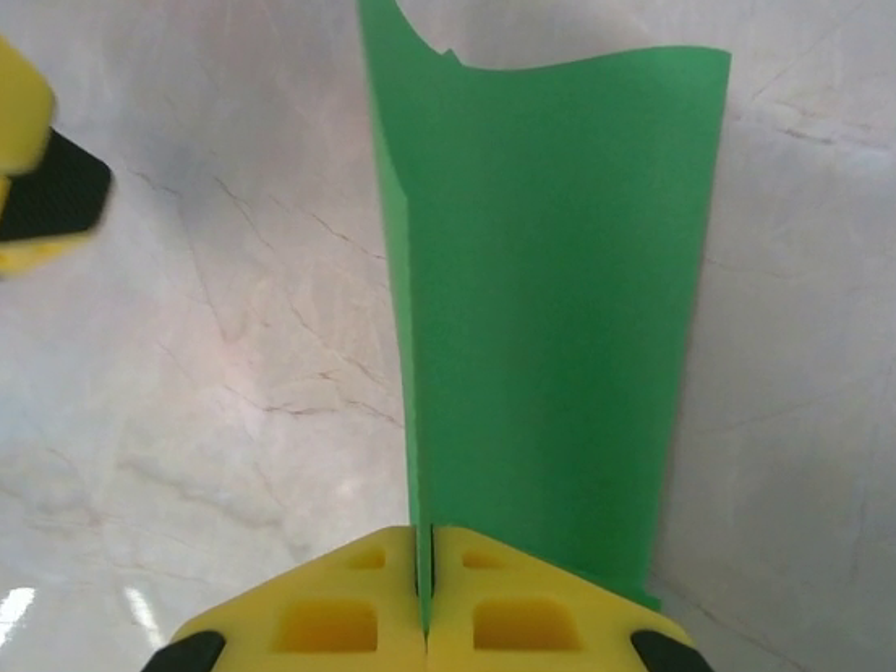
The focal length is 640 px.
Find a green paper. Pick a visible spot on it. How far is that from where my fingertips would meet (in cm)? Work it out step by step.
Where the fingertips would meet: at (427, 562), depth: about 9.3 cm
Green paper: at (545, 191), depth: about 13.4 cm
Forward = object depth - fingertip depth = 13.4 - 9.3 = 4.1 cm
Right of the fingertips: about 2.5 cm
Down from the fingertips: about -6.3 cm
Total distance = sqrt(forward^2 + right^2 + down^2) = sqrt(4.1^2 + 2.5^2 + (-6.3)^2) = 7.9 cm
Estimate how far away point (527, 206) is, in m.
0.14
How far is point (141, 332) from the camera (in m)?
0.20
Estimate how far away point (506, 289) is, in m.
0.13
